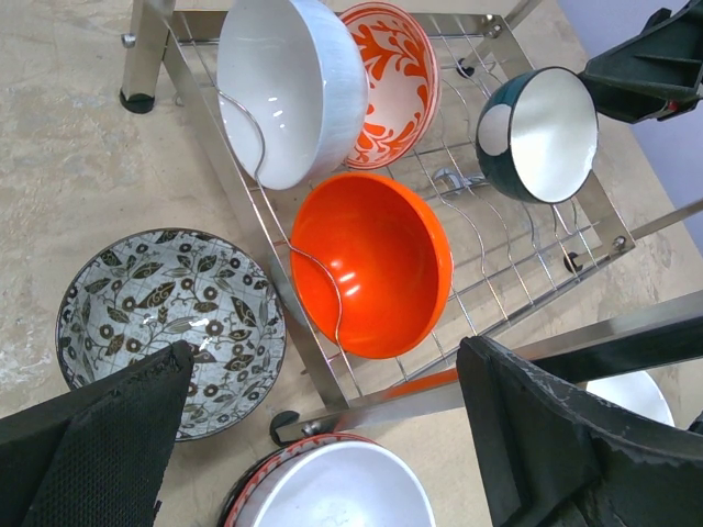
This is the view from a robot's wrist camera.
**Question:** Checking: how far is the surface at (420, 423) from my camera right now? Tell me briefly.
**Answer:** Approximately 367 mm.

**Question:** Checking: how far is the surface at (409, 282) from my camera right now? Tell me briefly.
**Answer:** Approximately 285 mm.

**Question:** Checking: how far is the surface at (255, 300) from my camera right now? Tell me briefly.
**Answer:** Approximately 293 mm.

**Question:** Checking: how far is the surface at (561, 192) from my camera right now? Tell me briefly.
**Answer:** Approximately 403 mm.

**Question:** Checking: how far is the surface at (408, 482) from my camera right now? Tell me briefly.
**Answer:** Approximately 247 mm.

